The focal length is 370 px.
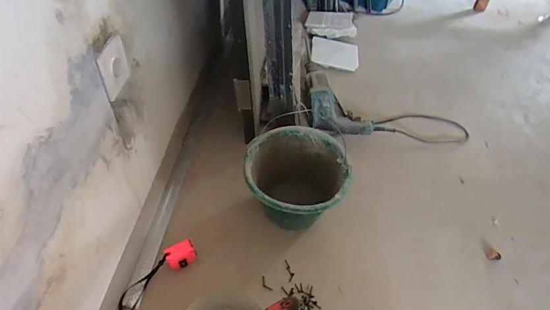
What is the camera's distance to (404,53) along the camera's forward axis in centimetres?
166.4

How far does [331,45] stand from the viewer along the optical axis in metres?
1.594

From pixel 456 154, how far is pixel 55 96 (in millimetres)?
1102

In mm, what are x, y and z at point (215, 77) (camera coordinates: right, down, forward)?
(-209, -274, 1300)

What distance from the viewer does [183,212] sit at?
102.0cm

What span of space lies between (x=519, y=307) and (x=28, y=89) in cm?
114.2

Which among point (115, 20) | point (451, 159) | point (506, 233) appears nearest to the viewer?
point (115, 20)

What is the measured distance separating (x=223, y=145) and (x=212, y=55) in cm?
33.7

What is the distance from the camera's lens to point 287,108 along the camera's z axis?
3.687ft

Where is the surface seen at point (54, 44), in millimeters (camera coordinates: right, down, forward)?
(-296, -148, 494)

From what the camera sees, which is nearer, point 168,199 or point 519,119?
point 168,199

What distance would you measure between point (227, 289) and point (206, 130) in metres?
0.571

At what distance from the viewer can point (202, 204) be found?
1.050 metres

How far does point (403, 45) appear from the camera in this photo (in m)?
1.675

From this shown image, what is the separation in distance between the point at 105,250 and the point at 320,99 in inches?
31.81

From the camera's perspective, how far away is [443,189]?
1.141 m

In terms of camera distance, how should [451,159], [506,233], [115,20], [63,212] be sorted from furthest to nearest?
1. [451,159]
2. [506,233]
3. [115,20]
4. [63,212]

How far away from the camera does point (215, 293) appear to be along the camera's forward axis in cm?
87.1

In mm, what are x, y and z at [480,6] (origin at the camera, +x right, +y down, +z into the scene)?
(1046, -754, 1869)

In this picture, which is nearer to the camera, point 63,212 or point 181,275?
point 63,212

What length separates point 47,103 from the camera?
1.605 ft

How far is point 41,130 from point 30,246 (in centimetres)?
15.5

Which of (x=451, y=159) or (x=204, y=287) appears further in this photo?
(x=451, y=159)
